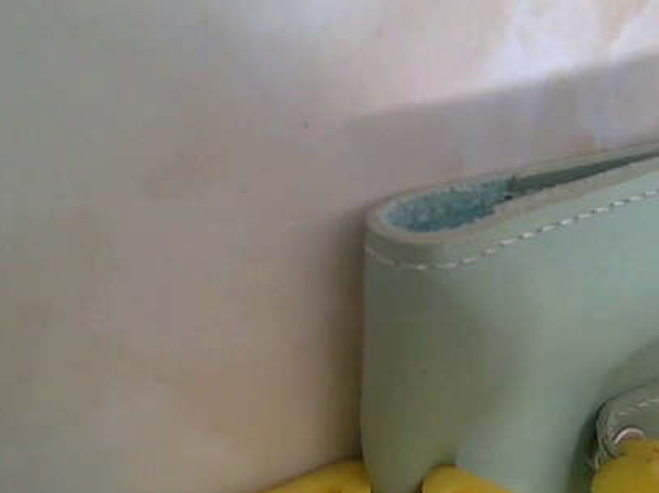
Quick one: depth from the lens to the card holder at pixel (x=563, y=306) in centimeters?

7.7

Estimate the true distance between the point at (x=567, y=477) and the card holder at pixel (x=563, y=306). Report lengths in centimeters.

3.7

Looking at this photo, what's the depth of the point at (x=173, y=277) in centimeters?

6.1

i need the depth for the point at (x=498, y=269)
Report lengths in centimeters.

6.8

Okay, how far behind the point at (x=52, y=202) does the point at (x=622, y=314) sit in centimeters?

3.3

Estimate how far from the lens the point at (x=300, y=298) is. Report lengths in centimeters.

7.0

